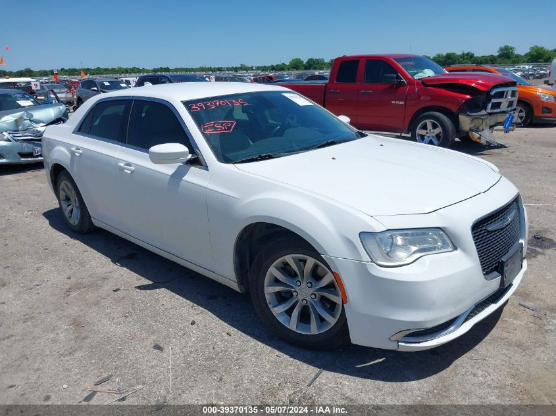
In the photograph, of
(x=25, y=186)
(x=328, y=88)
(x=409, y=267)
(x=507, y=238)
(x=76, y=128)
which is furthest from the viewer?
(x=328, y=88)

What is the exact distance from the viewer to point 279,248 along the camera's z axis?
3.02 m

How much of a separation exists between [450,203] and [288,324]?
4.29ft

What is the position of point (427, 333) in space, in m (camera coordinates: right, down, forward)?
(0.86, 0.73, 2.69)

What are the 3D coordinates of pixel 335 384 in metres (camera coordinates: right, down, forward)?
(0.35, 1.06, 2.79)

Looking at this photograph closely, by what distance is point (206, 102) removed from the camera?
3951 millimetres

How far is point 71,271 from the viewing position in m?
4.53

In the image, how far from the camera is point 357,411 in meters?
2.58

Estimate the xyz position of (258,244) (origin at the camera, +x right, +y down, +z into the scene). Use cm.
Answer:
(-14, 26, 331)

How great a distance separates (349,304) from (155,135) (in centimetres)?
234

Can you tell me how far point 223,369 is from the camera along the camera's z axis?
9.79 feet

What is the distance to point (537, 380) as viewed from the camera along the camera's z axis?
9.03 ft

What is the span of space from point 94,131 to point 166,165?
1506mm

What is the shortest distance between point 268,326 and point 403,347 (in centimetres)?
98

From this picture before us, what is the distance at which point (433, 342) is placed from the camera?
8.70 ft

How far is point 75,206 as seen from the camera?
5262 millimetres

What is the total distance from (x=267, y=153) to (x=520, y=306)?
2.27 meters

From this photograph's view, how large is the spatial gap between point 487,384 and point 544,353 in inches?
21.8

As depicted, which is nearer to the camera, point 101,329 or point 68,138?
point 101,329

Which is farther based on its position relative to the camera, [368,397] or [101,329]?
[101,329]

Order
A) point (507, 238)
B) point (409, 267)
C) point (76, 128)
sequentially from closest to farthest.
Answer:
point (409, 267) → point (507, 238) → point (76, 128)

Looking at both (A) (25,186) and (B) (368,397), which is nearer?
(B) (368,397)

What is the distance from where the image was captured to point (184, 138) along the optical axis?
12.4 feet
